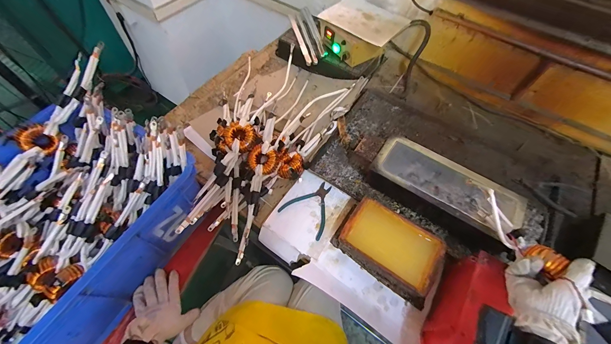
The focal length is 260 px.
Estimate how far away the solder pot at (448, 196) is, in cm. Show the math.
Opposite edges: (376, 155), (521, 228)
Physical span across the view ≈ 40.7 cm
Span in pixels = √((521 - 376)² + (228 - 155)²) = 162 px
Depth = focal length × physical span / span in pixels = 260 × 40.7 / 162 = 65.3 cm
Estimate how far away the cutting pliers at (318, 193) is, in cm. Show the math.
Opposite edges: (277, 212), (332, 187)
Physical span across the view ≈ 15.1 cm
Span in pixels = √((332 - 277)² + (212 - 187)²) = 60 px
Depth = focal length × physical span / span in pixels = 260 × 15.1 / 60 = 65.4 cm
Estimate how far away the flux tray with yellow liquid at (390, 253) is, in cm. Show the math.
Opposite edges: (348, 215), (437, 279)
Physical span across the view ≈ 24.2 cm
Span in pixels = √((437 - 348)² + (279 - 215)²) = 110 px
Depth = focal length × physical span / span in pixels = 260 × 24.2 / 110 = 57.2 cm
